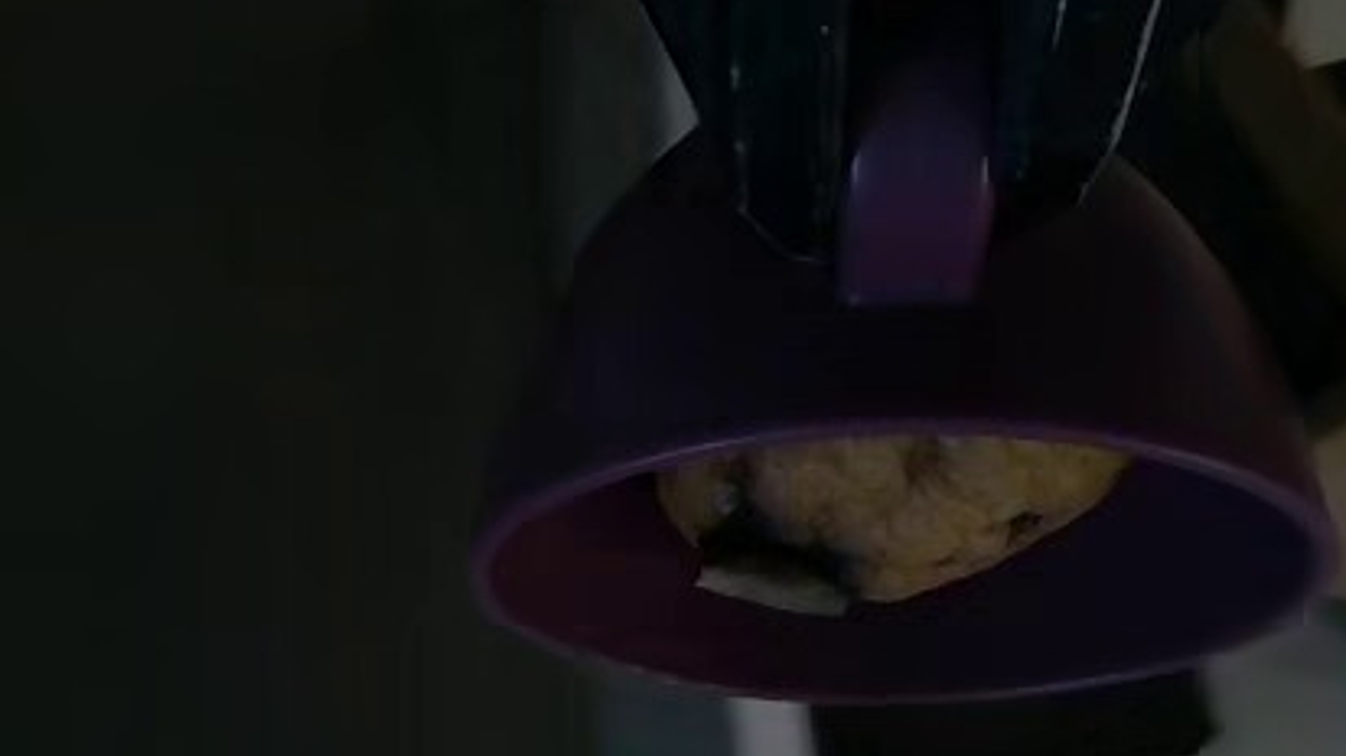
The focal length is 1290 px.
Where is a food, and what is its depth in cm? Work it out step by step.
Position in the image: (800, 526)
Opposite edges: (689, 538), (1098, 501)
Apparent span = sqrt((1098 - 689)**2 + (538 - 501)**2) = 411 px
Real span ~ 5.1 cm
Depth = focal length * real span / apparent span = 1290 * 5.1 / 411 = 16.0 cm
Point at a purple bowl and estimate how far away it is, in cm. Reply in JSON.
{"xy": [764, 334], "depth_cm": 9.8}
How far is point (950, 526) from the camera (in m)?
0.152
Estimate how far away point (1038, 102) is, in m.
0.080
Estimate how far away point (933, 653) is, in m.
0.178
